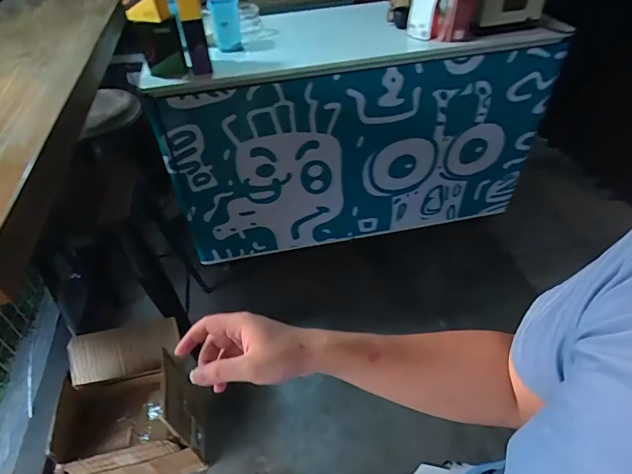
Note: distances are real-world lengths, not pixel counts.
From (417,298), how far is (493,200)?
0.609 m

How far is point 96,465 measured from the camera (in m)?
1.117

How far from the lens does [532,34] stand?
4.548 feet

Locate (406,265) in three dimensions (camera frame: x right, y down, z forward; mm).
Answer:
(458, 147, 2064)

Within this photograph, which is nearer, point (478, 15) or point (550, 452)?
point (550, 452)

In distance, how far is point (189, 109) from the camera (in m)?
1.327

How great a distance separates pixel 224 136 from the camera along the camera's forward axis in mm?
1416

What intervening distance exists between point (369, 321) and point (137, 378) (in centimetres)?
127.1

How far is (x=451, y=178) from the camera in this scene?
1.766 metres

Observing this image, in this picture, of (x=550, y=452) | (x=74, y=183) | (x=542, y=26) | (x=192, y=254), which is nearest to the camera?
(x=550, y=452)

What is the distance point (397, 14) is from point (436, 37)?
0.502 feet

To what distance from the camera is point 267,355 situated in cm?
38.5

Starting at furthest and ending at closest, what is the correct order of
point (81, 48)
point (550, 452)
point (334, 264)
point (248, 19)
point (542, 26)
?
point (334, 264) > point (248, 19) > point (542, 26) > point (81, 48) > point (550, 452)

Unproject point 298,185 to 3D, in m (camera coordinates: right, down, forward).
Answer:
(-0.074, -0.207, 1.643)

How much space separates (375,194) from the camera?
1.756 m

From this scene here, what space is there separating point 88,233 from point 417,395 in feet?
4.113

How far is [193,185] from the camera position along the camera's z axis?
5.028 feet

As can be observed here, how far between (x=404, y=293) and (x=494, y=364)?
1753 millimetres

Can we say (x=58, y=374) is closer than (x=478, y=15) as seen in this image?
No

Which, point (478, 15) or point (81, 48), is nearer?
point (81, 48)

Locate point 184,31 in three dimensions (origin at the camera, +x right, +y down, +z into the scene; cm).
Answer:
(-41.1, -63.8, 126.6)

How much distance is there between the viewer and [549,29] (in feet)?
4.527

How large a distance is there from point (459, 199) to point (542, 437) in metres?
1.696
